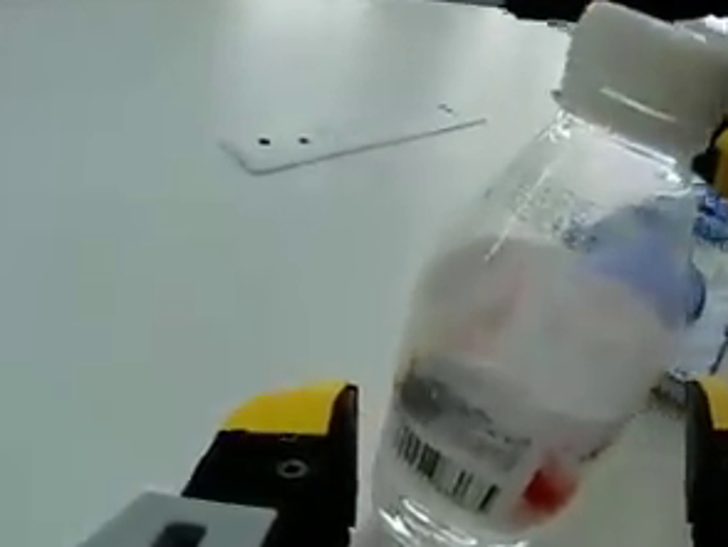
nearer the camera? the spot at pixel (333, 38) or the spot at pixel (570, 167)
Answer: The spot at pixel (570, 167), by the look of it.
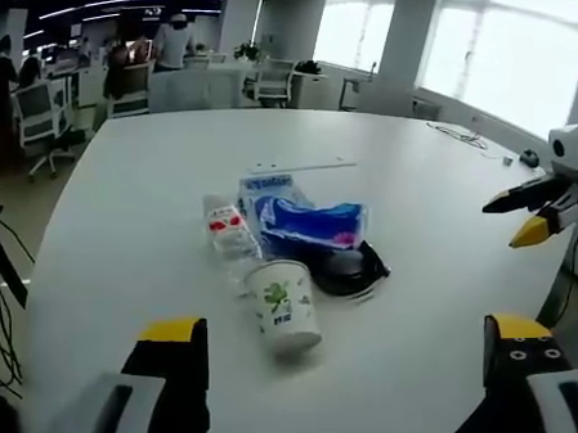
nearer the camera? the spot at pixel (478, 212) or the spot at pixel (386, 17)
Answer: The spot at pixel (478, 212), by the look of it.
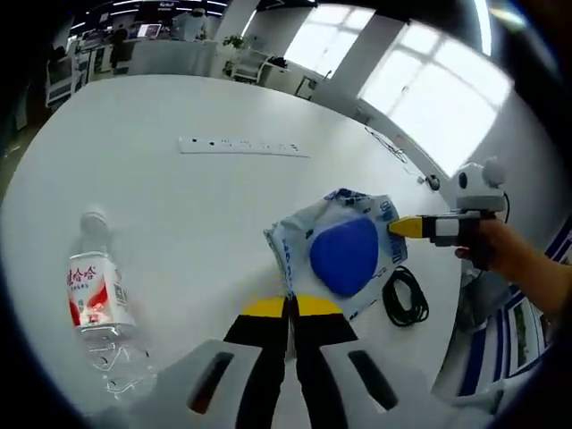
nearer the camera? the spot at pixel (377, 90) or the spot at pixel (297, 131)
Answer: The spot at pixel (297, 131), by the look of it.
